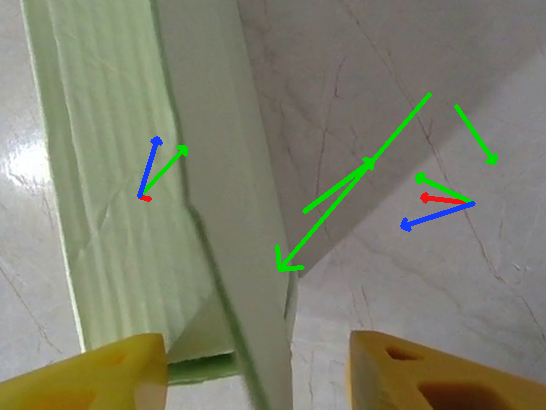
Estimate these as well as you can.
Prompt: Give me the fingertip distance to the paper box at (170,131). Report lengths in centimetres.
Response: 5 centimeters

